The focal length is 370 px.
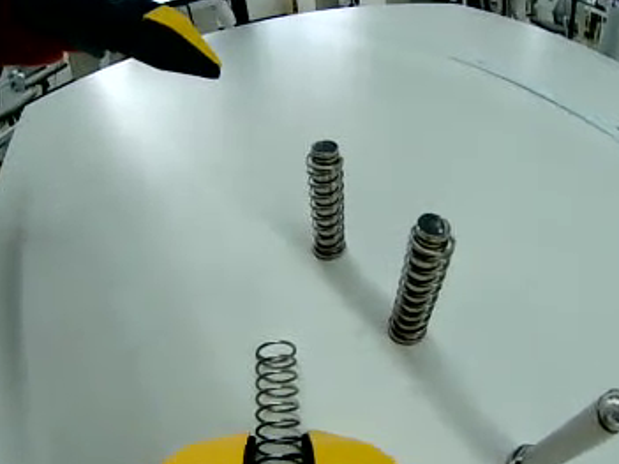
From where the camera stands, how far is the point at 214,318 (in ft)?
0.52

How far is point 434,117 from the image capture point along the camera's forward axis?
297 millimetres

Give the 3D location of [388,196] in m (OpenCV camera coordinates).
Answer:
(0.047, -0.021, 0.217)

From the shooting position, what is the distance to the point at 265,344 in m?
0.15

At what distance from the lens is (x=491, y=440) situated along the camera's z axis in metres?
0.11

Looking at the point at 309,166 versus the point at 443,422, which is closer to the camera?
the point at 443,422

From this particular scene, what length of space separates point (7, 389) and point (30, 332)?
0.04 m

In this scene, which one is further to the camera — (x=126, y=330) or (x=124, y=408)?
(x=126, y=330)

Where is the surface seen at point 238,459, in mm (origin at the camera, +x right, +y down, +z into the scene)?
(-18, 61, 85)

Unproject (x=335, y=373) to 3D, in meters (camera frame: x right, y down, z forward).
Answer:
(0.011, 0.054, 0.137)

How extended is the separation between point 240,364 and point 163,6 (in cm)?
17.3

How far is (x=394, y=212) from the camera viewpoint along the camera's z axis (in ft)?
0.68

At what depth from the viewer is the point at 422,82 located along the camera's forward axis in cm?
36.4

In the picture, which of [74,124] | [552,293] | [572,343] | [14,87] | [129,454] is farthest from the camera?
[14,87]

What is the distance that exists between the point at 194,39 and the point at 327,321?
14.2 centimetres

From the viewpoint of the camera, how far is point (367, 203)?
0.21 metres

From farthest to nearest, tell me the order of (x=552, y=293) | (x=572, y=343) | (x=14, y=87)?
(x=14, y=87), (x=552, y=293), (x=572, y=343)

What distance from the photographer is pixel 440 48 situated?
47.8 cm

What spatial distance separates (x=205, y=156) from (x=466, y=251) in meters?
0.19

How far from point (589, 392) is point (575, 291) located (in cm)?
5.7

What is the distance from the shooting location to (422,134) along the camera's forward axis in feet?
0.90

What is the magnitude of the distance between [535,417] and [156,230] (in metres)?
0.22
